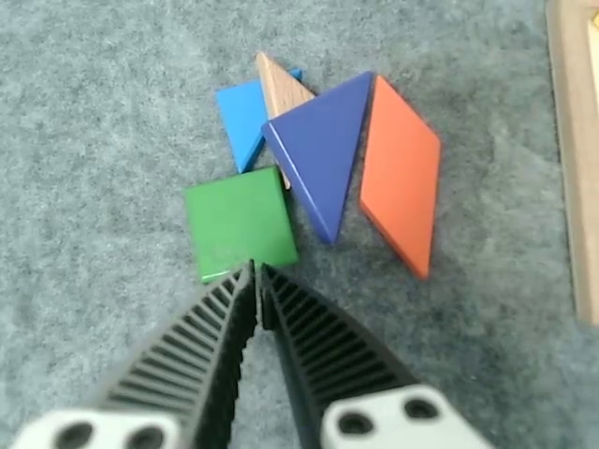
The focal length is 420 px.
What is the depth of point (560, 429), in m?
0.13
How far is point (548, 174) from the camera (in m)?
0.15
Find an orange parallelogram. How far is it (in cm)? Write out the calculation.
Location: (401, 172)
Edge pixels: (363, 173), (437, 181)
Size in pixels = √((437 − 363)² + (181 − 173)²) = 74 px
Physical size ≈ 2.5 cm
Distance = focal length × physical size ÷ size in pixels = 420 × 2.5 ÷ 74 = 14.2 cm
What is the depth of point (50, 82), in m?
0.18
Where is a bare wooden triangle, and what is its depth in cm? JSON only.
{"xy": [282, 86], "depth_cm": 14.8}
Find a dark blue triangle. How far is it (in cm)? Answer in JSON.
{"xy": [323, 154], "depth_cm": 14.3}
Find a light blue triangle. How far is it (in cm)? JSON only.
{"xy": [241, 116], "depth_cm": 15.7}
